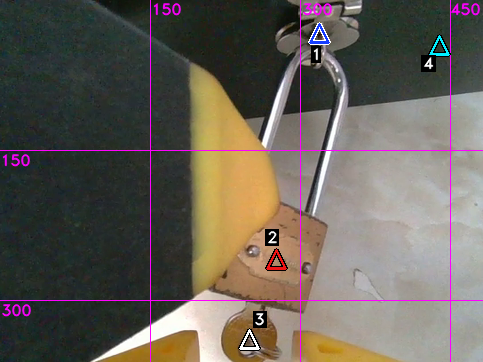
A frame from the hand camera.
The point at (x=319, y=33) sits 9cm from the gripper's fingertips.
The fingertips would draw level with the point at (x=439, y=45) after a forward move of 6cm.
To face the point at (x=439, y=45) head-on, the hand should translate 7cm to the right and 7cm up.
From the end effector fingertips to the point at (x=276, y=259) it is 3cm.
